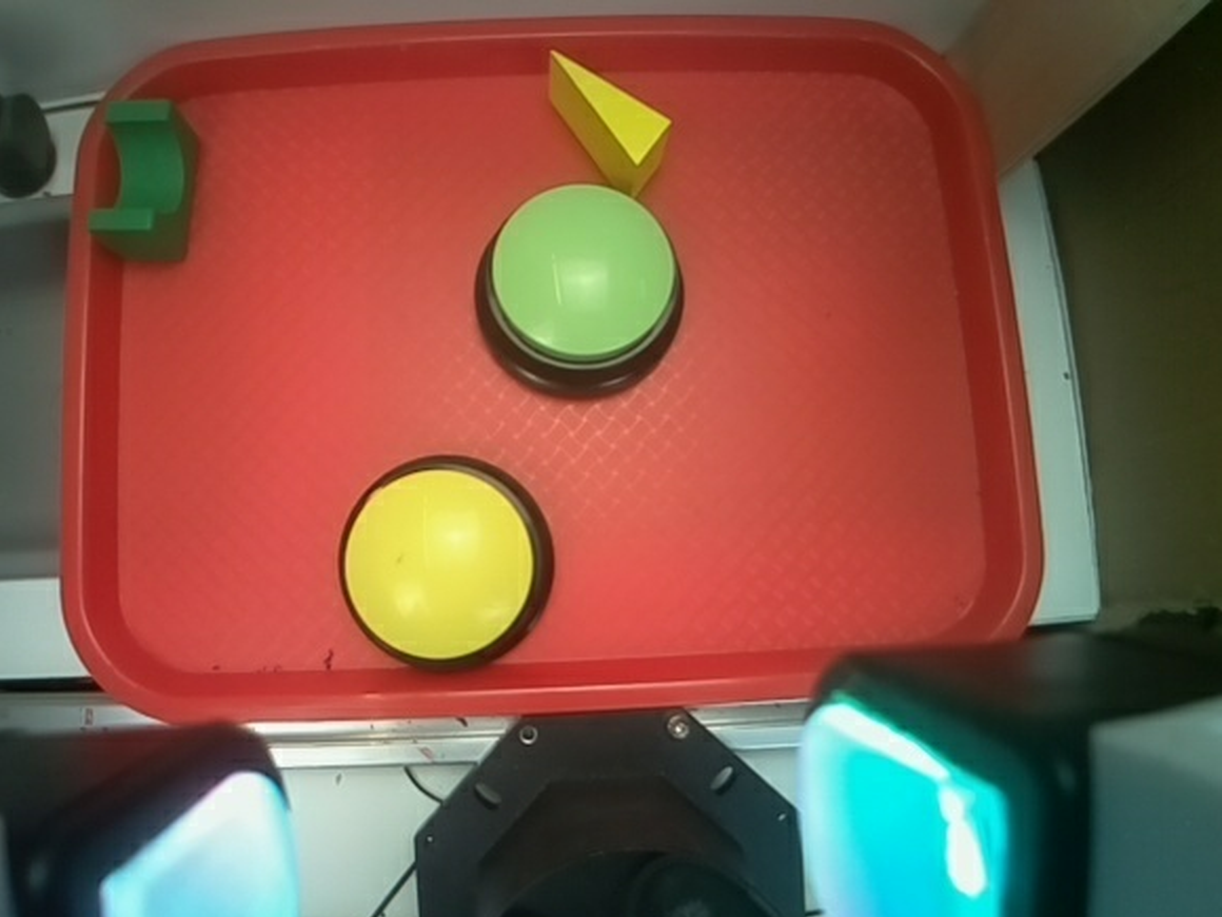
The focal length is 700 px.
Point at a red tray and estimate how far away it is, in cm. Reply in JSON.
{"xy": [860, 422], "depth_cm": 30.6}
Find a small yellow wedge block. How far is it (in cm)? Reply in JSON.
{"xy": [612, 119], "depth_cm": 28.6}
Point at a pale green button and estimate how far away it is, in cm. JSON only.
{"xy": [580, 281], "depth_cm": 27.9}
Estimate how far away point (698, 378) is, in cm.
30.7
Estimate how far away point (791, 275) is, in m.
0.310
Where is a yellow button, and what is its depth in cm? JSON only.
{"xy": [443, 561], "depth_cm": 26.5}
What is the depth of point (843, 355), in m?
0.308
